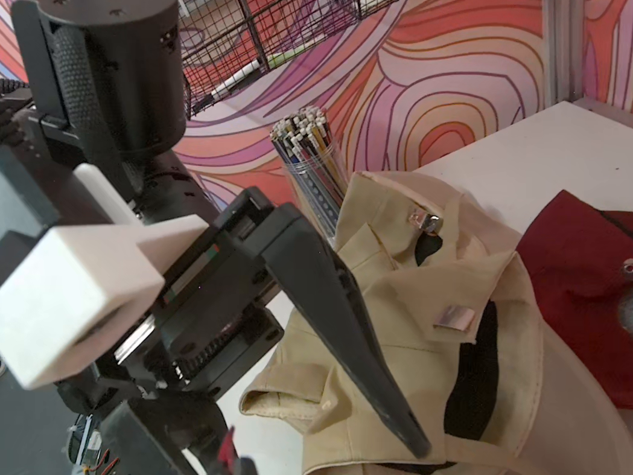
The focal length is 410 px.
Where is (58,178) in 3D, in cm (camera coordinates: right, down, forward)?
(-6.6, -1.4, 9.3)

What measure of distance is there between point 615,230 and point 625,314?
2.75 inches

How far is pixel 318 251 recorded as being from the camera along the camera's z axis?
6.02 inches

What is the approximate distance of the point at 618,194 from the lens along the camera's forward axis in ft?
1.812

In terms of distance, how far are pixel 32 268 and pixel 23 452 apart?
64.7 centimetres

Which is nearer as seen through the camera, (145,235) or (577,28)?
(145,235)

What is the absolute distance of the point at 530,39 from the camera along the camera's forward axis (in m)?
0.714

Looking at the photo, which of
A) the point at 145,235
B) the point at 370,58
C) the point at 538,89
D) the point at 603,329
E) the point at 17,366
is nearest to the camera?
the point at 17,366

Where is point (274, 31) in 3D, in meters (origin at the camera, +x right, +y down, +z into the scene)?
(-0.064, -0.268, 0.575)

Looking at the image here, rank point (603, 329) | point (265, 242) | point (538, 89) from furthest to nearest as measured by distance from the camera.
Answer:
1. point (538, 89)
2. point (603, 329)
3. point (265, 242)

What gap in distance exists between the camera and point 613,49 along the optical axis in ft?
2.192

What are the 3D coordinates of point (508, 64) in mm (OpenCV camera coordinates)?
(291, -255, 727)

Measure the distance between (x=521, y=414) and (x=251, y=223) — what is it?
26.1 centimetres

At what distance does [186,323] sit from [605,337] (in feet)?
1.279

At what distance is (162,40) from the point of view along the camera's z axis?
0.531 ft

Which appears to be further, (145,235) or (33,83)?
(33,83)

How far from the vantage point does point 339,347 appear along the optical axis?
14.9 centimetres

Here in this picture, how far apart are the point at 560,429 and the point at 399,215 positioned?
276 millimetres

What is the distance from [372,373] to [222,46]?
541 millimetres

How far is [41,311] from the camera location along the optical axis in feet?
0.267

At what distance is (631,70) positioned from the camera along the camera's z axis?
657 millimetres

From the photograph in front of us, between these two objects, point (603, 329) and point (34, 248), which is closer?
point (34, 248)

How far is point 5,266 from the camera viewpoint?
83mm
